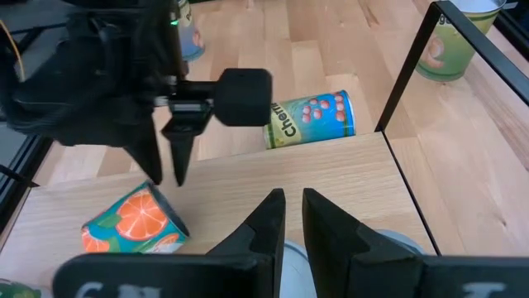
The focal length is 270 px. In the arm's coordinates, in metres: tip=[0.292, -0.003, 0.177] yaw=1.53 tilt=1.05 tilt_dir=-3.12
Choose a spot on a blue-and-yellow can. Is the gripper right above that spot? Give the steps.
Blue-and-yellow can: pixel (310, 120)
Going straight down, the gripper lands at: (298, 263)
Gap right in the picture ≈ 0.025 m
Gap up in the picture ≈ 0.154 m
Picture right, in the arm's axes = (cos(yaw), sin(yaw)) = (cos(1.53), sin(1.53)) = (0.041, 0.999)
Picture up, in the arm's axes = (-sin(yaw), cos(yaw)) = (-0.999, 0.041)
Move = gap right × picture right + gap up × picture up = 0.025 × (0.041, 0.999) + 0.154 × (-0.999, 0.041) = (-0.153, 0.031) m
Target = tip + move = (0.292, -0.003) + (-0.153, 0.031) = (0.139, 0.028) m
Distance to move = √((-0.153)² + 0.031²) = 0.156 m
Lined up (within 0.02 m)? 0.156 ≥ 0.02, so no
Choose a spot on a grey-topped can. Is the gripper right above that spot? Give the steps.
Grey-topped can: pixel (404, 237)
Going straight down, the gripper lands at: (298, 263)
Gap right in the picture ≈ 0.077 m
Gap up in the picture ≈ 0.019 m
Picture right, in the arm's axes = (cos(yaw), sin(yaw)) = (cos(1.53), sin(1.53)) = (0.041, 0.999)
Picture up, in the arm's axes = (-sin(yaw), cos(yaw)) = (-0.999, 0.041)
Move = gap right × picture right + gap up × picture up = 0.077 × (0.041, 0.999) + 0.019 × (-0.999, 0.041) = (-0.016, 0.078) m
Target = tip + move = (0.292, -0.003) + (-0.016, 0.078) = (0.276, 0.075) m
Distance to move = √((-0.016)² + 0.078²) = 0.080 m
Lined up (within 0.02 m)? 0.080 ≥ 0.02, so no
